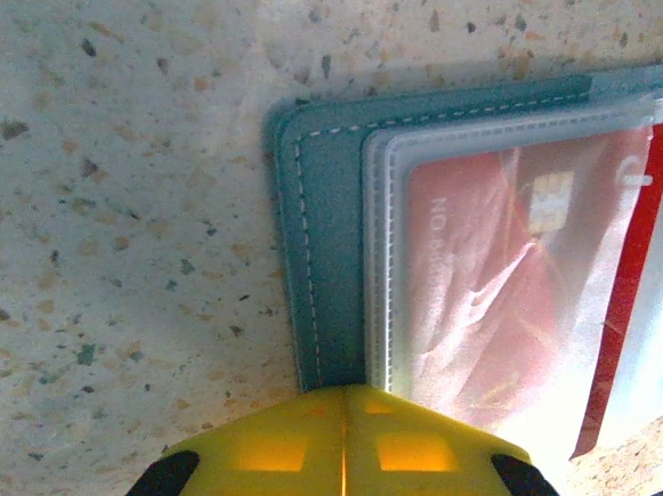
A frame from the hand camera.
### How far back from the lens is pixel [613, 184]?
Roughly 0.080 m.

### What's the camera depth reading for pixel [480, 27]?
That's 0.072 m.

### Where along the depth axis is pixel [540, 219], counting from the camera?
Estimated at 0.079 m.

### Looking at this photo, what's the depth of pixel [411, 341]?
I'd say 0.081 m.

